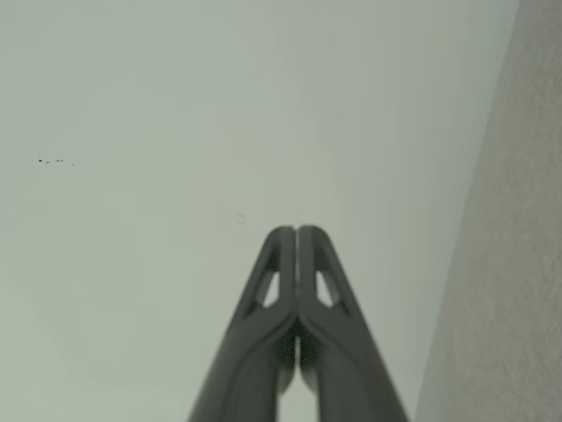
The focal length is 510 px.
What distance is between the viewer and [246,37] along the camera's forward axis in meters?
0.478

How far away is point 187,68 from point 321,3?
0.142 metres

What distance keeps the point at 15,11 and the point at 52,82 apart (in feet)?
0.228

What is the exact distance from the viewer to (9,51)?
0.493 metres

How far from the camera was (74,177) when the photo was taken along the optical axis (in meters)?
0.554

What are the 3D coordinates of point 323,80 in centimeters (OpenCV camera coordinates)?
(4.2, -12.8, 49.6)

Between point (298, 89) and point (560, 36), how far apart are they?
0.941ft

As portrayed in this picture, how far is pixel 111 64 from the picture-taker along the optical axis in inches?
19.51

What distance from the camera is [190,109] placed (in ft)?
1.679

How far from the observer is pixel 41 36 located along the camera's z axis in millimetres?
485

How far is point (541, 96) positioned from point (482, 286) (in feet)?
0.460

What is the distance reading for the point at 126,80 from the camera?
503mm

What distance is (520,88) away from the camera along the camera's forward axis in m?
0.285

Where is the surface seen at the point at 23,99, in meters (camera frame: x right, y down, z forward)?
(-0.260, -0.113, 0.512)

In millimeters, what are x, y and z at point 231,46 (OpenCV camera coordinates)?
(-46, -157, 482)

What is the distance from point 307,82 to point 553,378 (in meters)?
0.346

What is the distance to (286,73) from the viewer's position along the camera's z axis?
49.2 cm
